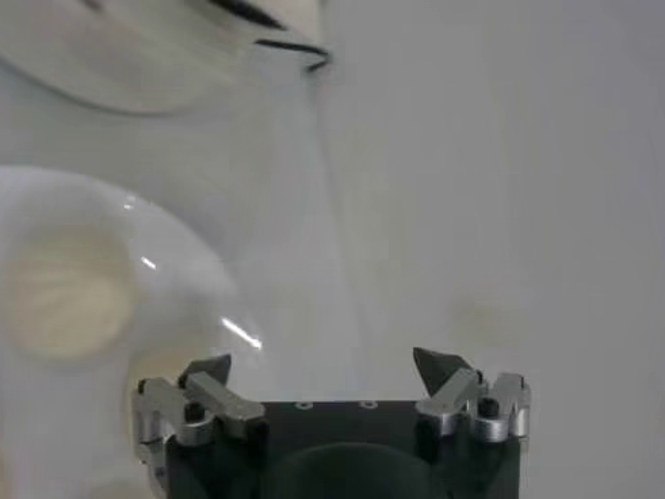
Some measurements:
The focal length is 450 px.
Estimate depth: the surface at [293, 419]. [millimeters] Answer: approx. 157 mm
For this image, determine the depth of the surface at [664, 450]. [millimeters] Answer: approx. 377 mm
i need the depth for the surface at [388, 204]
[millimeters] Answer: approx. 529 mm
Which is closest to the camera between the surface at [53, 64] and the surface at [341, 303]? Answer: the surface at [53, 64]
depth check: the surface at [630, 111] vs the surface at [512, 63], which is farther Answer: the surface at [512, 63]
Find the distance between the surface at [293, 419] and the surface at [388, 204]. [millimeters] Answer: approx. 397 mm
